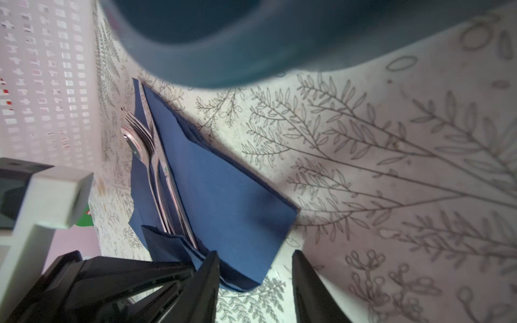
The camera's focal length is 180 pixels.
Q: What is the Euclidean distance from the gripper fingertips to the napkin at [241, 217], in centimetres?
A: roughly 2.9 centimetres
